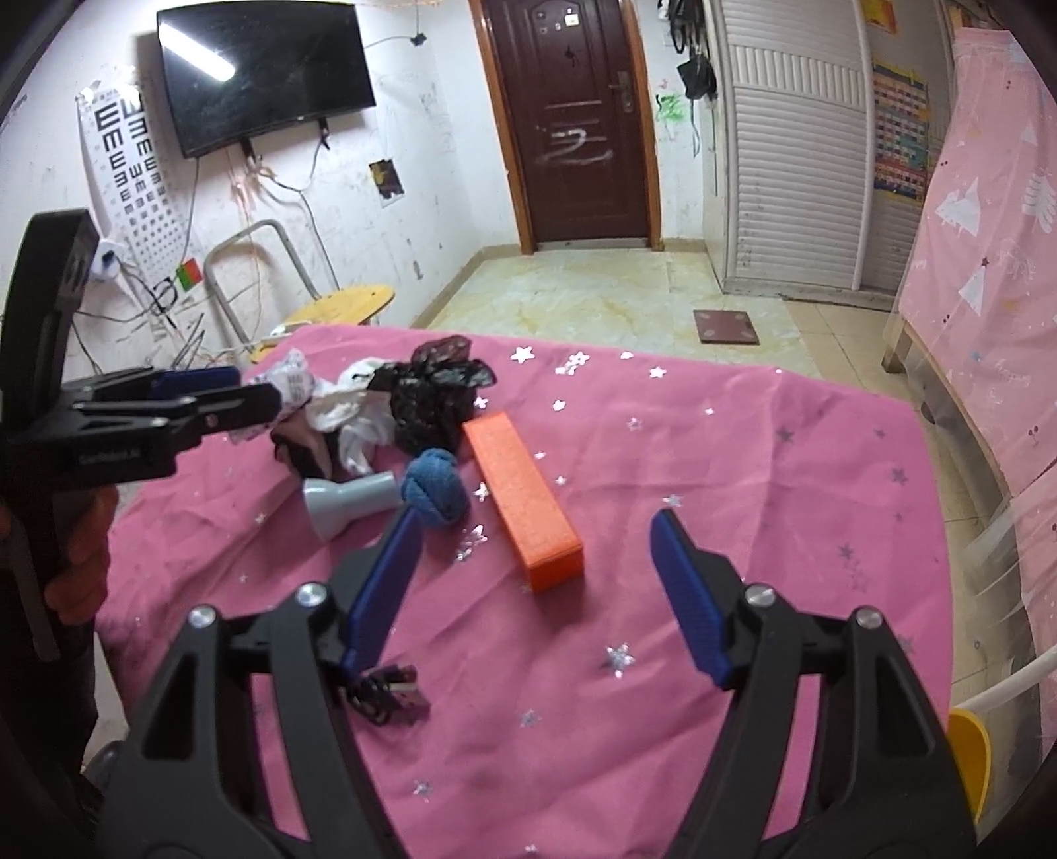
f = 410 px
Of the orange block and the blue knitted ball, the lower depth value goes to the orange block.
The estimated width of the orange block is 2 centimeters.
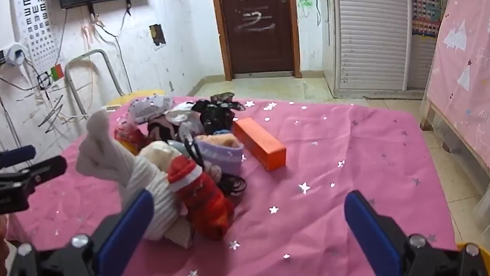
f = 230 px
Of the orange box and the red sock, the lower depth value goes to the red sock.
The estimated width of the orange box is 3 centimeters.
